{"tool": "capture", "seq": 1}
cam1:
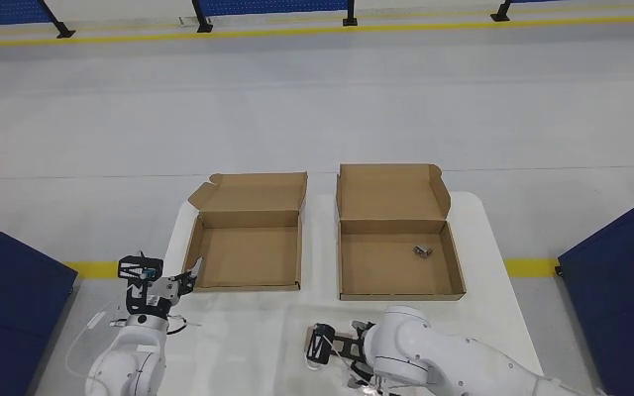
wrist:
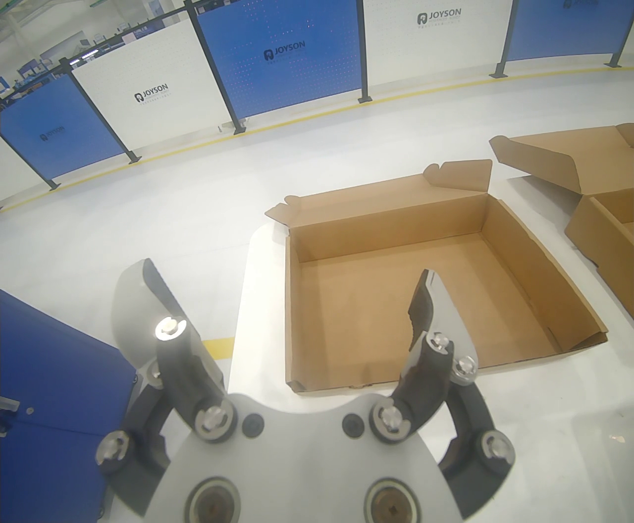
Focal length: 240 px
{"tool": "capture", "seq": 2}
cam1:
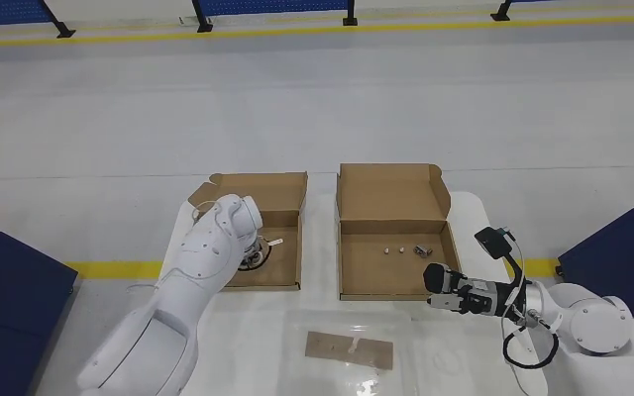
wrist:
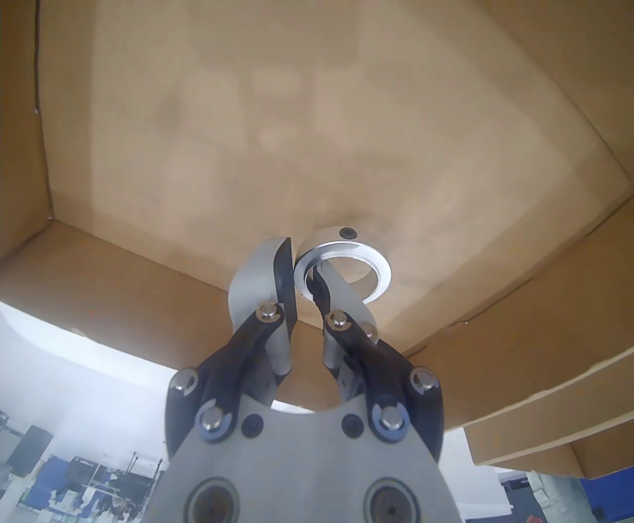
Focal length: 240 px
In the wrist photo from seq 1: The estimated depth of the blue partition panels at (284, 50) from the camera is 237 cm.
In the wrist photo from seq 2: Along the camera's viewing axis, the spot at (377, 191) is 13 cm out.
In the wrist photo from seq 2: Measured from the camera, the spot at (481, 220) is 13 cm away.
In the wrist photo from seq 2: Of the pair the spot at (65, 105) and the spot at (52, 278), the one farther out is the spot at (52, 278).
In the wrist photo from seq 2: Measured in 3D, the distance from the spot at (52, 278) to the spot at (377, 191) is 20 cm.
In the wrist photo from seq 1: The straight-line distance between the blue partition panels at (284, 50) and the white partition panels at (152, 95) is 163 cm.
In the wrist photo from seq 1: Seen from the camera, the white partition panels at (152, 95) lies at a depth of 268 cm.
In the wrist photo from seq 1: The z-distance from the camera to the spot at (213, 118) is 297 cm.
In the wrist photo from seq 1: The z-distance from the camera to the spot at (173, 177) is 263 cm.
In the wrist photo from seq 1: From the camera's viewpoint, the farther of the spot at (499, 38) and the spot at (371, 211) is the spot at (499, 38).
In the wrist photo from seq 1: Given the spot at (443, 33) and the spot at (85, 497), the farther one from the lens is the spot at (443, 33).
